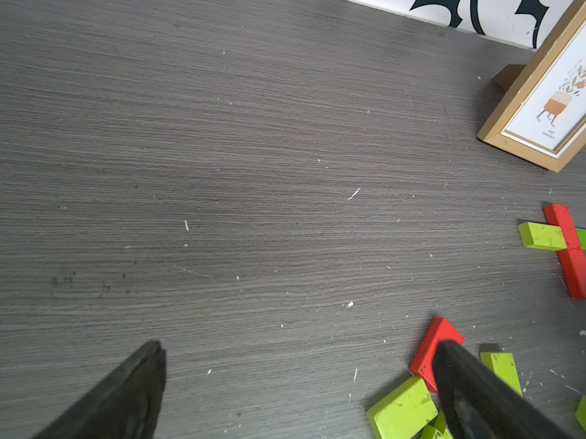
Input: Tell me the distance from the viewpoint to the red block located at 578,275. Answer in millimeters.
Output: approximately 363 mm
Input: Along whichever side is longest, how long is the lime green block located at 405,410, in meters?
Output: approximately 0.061 m
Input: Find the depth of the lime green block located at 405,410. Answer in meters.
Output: approximately 0.245 m
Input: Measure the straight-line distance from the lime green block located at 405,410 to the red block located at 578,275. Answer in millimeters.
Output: approximately 307 mm
